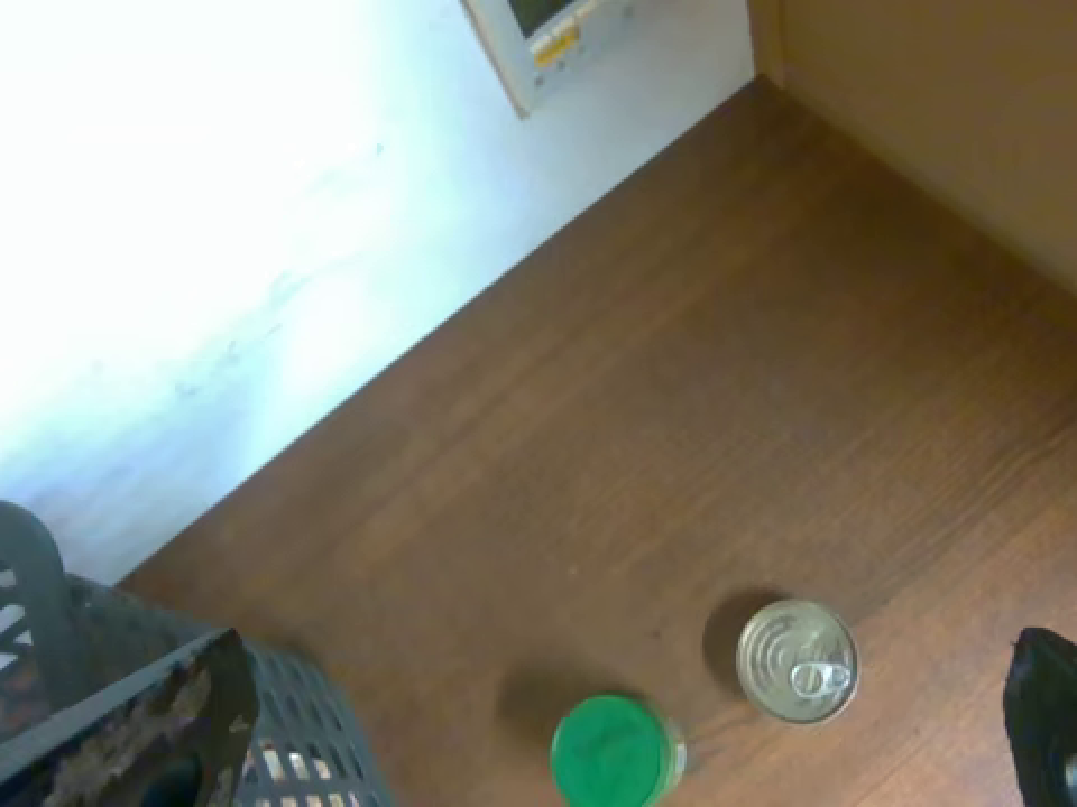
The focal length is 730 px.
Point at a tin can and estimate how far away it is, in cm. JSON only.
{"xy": [795, 660], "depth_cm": 45.7}
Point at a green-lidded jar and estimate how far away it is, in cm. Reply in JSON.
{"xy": [606, 752], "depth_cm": 41.2}
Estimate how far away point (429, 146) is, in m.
0.53
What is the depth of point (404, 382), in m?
0.65
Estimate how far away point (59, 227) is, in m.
0.42
